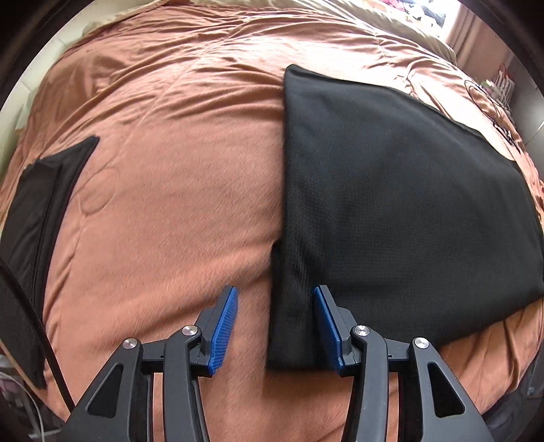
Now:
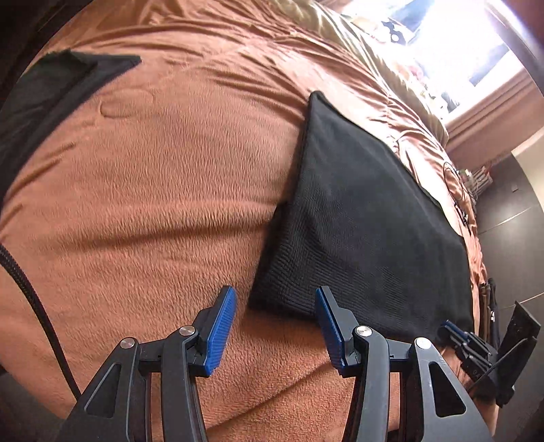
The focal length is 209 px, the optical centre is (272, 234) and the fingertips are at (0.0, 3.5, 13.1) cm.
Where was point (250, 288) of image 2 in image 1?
[265, 351]
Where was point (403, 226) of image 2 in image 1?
[445, 182]
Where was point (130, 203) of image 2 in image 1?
[128, 299]
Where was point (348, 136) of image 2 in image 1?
[344, 101]
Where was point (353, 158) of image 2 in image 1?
[358, 126]
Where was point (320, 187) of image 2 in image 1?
[318, 190]
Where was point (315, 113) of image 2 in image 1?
[293, 93]
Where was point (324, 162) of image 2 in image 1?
[320, 150]
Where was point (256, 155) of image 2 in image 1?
[235, 187]
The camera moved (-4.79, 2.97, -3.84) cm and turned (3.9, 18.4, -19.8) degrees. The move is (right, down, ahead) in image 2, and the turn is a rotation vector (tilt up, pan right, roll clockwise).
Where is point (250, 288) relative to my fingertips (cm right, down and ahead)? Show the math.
Match in image 1: (265, 351)
Lens distortion: significant, but it mostly cancels in the depth
Corrected for the turn = (265, 351) rotated by (-3.9, -18.4, 19.8) degrees = (145, 360)
Parallax in x = 145 − 250 = -105 px
Pixels from centre = 145 − 272 = -127 px
Depth = (focal length × move right − pixels from centre × move ahead) ÷ parallax = (209 × (-4.79) − (-127) × (-3.84)) ÷ (-105) = (-1001.11 − 487.68) ÷ (-105) = -1488.79 ÷ (-105) = 14.2 cm
Right of the camera = (x − centre x) × depth ÷ focal length = (250 − 272) × 14.2 ÷ 209 = -1.5 cm
Down from the camera = (y − centre y) × depth ÷ focal length = (288 − 234) × 14.2 ÷ 209 = 3.7 cm
Offset = (right, down, depth) − fingertips = (-1.5, 3.7, 14.2) − (0.0, 3.5, 13.1) = (-1.5, 0.2, 1.1) cm
Between the fingers? maybe
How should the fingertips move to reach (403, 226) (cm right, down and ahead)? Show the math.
Match in image 1: (445, 182)
Lens distortion: too large to triangulate
Estimated depth ≈ 24.3 cm
Right of the camera ≈ 17.7 cm
Down from the camera ≈ -1.1 cm
Offset = (right, down, depth) − fingertips = (17.7, -1.1, 24.3) − (0.0, 3.5, 13.1) = (17.7, -4.6, 11.2) cm
Between the fingers? no
